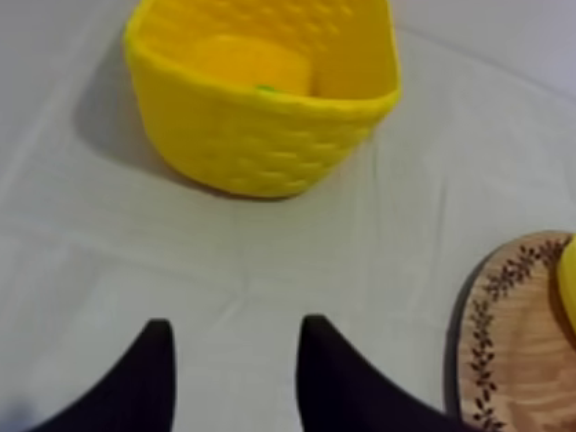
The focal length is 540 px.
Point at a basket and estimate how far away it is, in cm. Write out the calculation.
Pixel: (263, 130)
Edges: (132, 89), (400, 89)
Apparent span = 400 - 132 = 268 px
True span ≈ 18.4 cm
Distance = focal length · true span / apparent span = 540 · 18.4 / 268 = 37.1 cm
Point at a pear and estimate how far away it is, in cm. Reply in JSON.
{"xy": [256, 65], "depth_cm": 49.9}
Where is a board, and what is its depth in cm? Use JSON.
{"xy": [518, 354], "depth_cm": 36.8}
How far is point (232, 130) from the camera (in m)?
0.342
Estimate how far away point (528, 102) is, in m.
0.578
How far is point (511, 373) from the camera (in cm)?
35.7
